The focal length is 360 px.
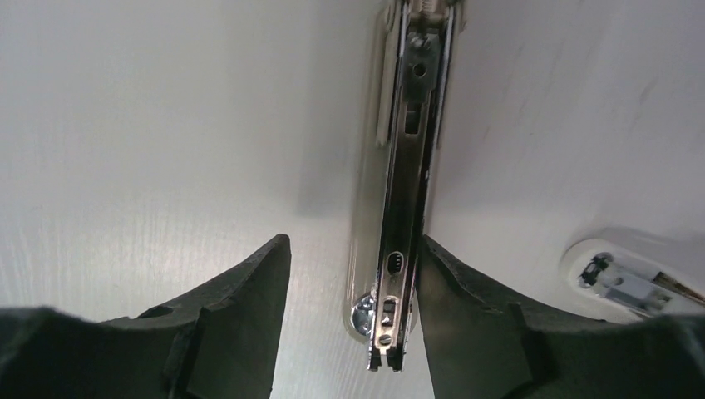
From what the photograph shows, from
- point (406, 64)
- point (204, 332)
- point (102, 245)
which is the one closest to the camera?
point (204, 332)

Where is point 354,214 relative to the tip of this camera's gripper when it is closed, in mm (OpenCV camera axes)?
(1, -10, 13)

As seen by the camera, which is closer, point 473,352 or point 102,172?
point 473,352

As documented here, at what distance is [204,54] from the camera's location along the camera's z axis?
138 millimetres

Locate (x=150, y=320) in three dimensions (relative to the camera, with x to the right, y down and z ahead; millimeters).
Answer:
(-38, 22, 65)

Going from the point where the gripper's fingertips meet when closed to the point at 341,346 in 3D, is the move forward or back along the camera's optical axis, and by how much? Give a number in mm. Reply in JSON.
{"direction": "forward", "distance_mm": 40}

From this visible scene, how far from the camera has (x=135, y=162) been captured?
153mm

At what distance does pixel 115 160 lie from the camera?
0.153m

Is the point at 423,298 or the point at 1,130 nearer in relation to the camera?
the point at 423,298

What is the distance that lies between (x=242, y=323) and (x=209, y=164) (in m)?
0.091

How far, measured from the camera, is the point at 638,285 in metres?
0.158

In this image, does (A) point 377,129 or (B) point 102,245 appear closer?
(A) point 377,129

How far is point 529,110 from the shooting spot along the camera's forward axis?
14.5cm

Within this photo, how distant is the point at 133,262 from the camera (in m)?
0.171

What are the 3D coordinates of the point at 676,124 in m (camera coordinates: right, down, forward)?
(0.133, -0.031, 0.147)

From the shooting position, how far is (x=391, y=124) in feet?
0.436

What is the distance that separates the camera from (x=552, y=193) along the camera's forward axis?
6.21 inches

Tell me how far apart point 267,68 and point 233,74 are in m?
0.014

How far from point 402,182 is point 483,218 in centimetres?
5.0

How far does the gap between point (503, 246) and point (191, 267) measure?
0.149m

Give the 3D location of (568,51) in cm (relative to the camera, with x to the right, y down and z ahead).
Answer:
(8.2, -5.7, 13.7)

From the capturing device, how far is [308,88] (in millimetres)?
142

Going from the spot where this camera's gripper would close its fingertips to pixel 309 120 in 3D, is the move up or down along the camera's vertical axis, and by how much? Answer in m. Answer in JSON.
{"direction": "up", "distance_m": 0.050}

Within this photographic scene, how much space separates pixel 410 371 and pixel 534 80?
158mm

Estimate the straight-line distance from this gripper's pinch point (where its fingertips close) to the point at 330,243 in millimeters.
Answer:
21

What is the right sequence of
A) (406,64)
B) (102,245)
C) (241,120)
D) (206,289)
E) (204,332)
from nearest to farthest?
(204,332), (206,289), (406,64), (241,120), (102,245)

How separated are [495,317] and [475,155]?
97 mm
